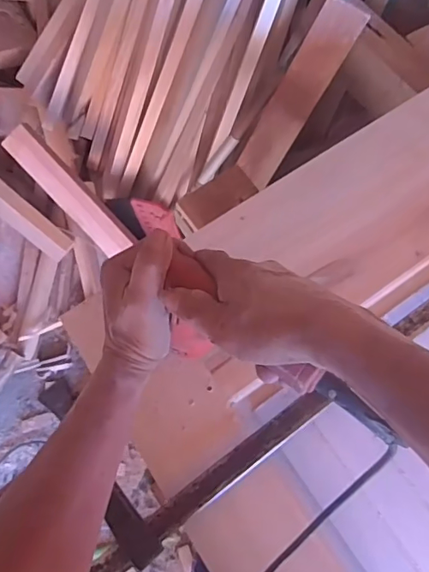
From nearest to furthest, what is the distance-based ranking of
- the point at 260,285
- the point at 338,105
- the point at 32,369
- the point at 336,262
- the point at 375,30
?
the point at 260,285 → the point at 336,262 → the point at 375,30 → the point at 338,105 → the point at 32,369

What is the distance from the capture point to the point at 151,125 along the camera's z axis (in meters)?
1.158

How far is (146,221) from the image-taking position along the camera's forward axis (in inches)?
48.58

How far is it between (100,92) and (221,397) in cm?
89.9

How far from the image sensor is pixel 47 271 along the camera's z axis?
51.42 inches

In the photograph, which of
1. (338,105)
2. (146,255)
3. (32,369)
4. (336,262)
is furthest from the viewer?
(32,369)

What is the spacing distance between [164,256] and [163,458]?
29.3 cm

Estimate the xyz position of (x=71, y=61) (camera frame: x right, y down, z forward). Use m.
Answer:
(-0.336, -0.530, 1.173)

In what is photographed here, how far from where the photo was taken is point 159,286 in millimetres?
399

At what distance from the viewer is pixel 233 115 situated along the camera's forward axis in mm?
1024

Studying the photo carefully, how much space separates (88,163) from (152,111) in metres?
0.306

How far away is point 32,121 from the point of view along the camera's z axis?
1324mm

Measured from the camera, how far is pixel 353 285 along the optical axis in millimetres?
649

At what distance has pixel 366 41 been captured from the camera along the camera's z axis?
0.846 m

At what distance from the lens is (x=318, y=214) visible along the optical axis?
2.195 ft

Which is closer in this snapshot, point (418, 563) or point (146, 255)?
point (146, 255)

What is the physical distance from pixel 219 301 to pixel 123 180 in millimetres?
960

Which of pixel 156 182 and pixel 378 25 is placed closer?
pixel 378 25

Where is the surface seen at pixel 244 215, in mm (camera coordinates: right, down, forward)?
(40, -95, 674)

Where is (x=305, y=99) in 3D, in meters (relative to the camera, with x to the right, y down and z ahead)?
(0.167, -0.344, 0.919)

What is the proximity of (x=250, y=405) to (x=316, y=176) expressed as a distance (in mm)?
311

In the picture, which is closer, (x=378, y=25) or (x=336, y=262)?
(x=336, y=262)

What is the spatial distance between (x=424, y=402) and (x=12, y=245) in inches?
49.88
